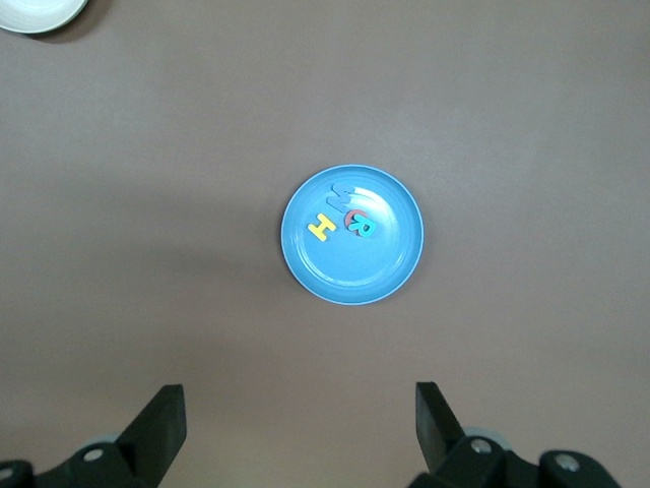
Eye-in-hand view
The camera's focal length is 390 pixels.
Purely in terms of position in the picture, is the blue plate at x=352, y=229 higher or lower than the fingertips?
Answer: Higher.
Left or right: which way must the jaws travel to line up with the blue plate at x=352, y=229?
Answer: Right.
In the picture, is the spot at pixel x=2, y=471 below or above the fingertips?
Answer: Below.
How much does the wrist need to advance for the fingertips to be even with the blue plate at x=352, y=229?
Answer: 15.8 inches.
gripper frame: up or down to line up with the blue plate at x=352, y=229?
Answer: Up.
